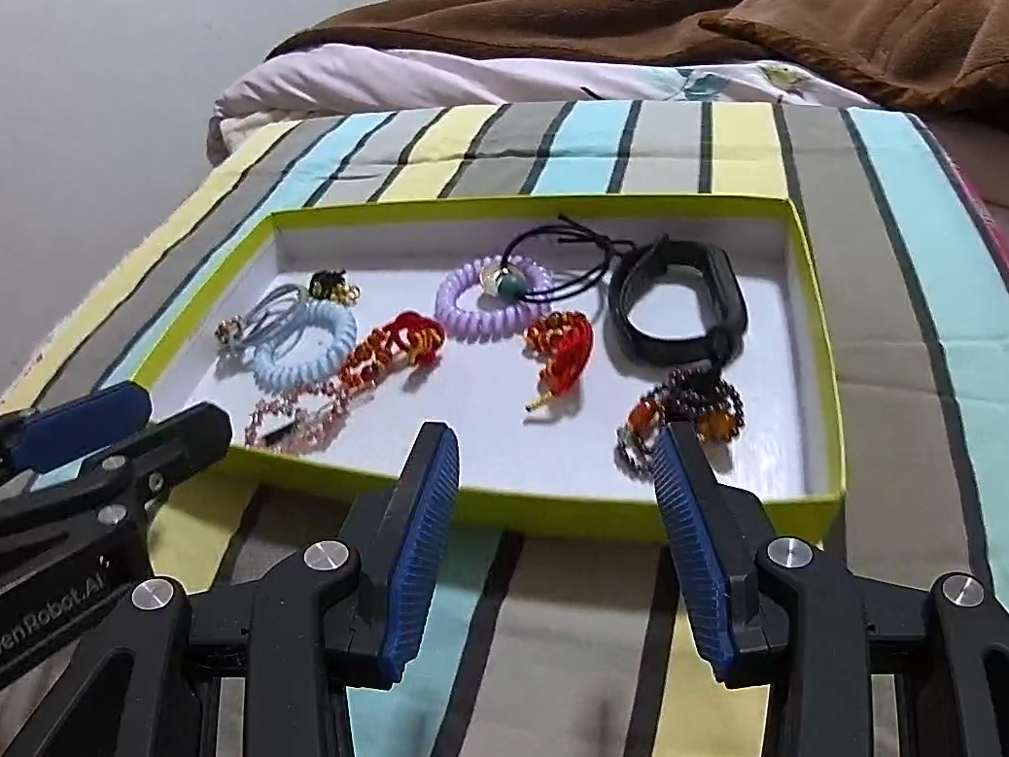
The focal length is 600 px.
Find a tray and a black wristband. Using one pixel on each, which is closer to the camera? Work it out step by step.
Tray: pixel (537, 473), depth ≈ 20.0 cm
Black wristband: pixel (644, 263), depth ≈ 25.5 cm
Comparison: 20.0 < 25.5
Closer: tray
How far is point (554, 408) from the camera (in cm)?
22.1
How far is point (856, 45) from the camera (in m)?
0.544
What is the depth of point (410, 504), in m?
0.092
